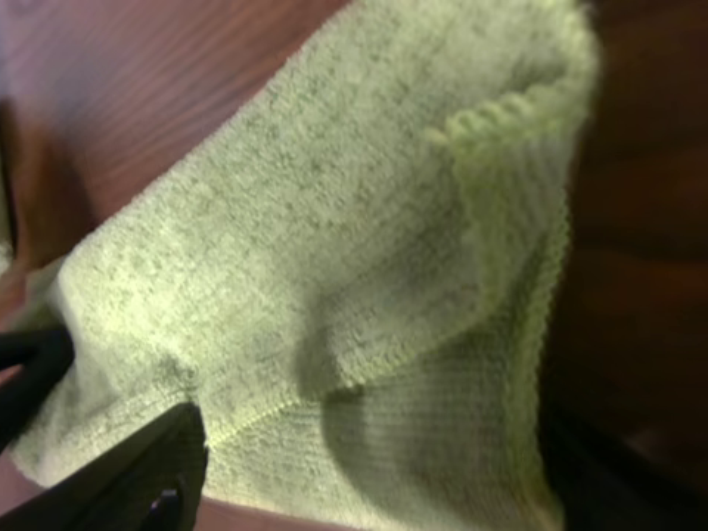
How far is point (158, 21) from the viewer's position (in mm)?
189

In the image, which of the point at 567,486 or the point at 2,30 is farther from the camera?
the point at 2,30

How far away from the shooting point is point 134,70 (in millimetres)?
203

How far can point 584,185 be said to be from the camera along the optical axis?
3.47 inches

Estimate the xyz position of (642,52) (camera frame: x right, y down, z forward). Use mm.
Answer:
(50, -37, 81)

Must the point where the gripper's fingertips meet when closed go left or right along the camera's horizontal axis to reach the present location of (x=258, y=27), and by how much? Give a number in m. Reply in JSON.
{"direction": "left", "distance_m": 0.031}

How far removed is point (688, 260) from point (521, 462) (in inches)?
1.75

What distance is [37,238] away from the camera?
0.954ft

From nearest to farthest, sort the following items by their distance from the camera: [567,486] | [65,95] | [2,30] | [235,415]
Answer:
1. [567,486]
2. [235,415]
3. [65,95]
4. [2,30]

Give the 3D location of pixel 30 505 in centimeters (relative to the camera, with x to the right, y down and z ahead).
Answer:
(-4.2, 3.1, 6.3)

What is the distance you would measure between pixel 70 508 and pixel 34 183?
0.955 feet

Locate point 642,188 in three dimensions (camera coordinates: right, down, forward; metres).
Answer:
(0.050, -0.014, 0.082)

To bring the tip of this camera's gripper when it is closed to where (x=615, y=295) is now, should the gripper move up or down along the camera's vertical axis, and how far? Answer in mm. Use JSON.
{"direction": "up", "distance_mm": 29}

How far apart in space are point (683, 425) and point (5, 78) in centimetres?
41.6

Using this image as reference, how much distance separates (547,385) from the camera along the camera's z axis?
0.307 ft

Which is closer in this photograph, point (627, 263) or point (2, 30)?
point (627, 263)

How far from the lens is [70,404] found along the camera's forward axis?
215 millimetres

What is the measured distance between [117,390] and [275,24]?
0.148 meters

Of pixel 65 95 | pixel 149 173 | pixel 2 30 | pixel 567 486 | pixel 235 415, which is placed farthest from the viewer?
pixel 2 30

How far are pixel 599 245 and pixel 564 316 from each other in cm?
1.5

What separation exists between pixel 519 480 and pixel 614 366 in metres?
0.027

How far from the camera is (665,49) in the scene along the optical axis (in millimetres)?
79

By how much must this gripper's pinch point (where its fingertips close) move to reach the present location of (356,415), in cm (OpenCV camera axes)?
(-0.1, -0.1, 1.3)

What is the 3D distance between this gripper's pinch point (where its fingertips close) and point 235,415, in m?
0.052

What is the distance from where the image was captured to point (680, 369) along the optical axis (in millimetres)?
79

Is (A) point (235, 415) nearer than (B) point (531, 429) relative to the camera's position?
No

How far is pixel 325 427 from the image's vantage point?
4.46 inches
